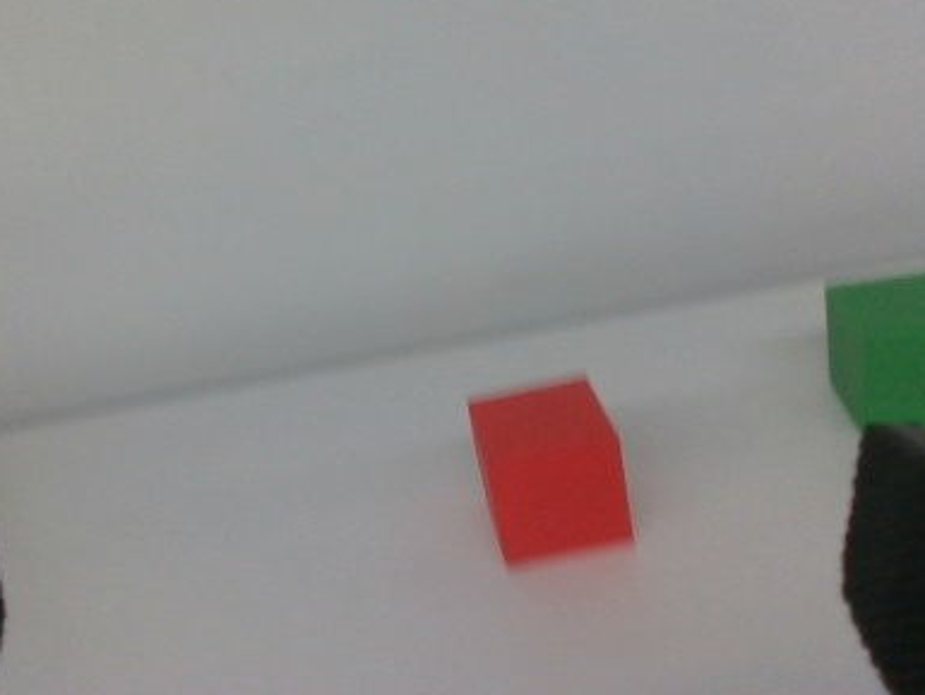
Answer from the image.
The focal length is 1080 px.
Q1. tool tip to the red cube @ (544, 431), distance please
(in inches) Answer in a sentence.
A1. The gap between the jaw tips and the red cube @ (544, 431) is about 11.4 inches.

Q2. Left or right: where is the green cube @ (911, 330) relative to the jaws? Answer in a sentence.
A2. To grasp the green cube @ (911, 330), the jaws have to slide right.

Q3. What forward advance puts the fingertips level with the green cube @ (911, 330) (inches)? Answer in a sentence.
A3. Depth-wise, along the approach, the green cube @ (911, 330) lies in front of the fingers by 11.2 inches.

